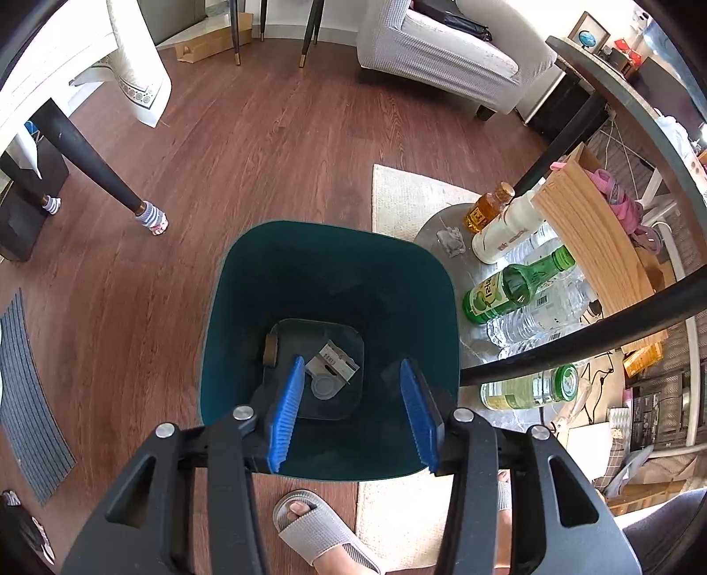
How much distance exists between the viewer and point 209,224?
530 mm

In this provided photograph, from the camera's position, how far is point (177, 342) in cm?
43.6

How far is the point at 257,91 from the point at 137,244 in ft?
2.227

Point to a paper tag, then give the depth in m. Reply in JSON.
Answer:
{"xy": [332, 359], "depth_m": 0.477}

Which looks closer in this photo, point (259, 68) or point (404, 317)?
point (404, 317)

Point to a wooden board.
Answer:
[592,230]

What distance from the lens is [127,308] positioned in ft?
1.404

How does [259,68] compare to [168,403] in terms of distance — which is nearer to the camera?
[168,403]

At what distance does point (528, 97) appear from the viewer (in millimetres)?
1033

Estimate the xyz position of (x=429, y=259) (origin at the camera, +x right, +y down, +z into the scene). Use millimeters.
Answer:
(80, -34, 266)

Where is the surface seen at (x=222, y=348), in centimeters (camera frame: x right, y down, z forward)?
(-12.0, 5.2, 23.1)

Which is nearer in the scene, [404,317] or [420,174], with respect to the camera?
[404,317]

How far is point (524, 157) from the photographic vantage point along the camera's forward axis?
0.943 metres

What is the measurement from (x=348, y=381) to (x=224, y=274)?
0.327 m

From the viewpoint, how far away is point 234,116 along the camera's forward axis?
66.6 cm

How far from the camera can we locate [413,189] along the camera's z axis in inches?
26.68

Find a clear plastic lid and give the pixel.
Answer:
(325, 387)

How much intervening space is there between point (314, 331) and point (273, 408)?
417mm

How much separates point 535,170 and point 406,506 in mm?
676

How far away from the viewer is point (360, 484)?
41.5cm

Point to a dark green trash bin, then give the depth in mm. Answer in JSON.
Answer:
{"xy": [220, 309], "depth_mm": 218}
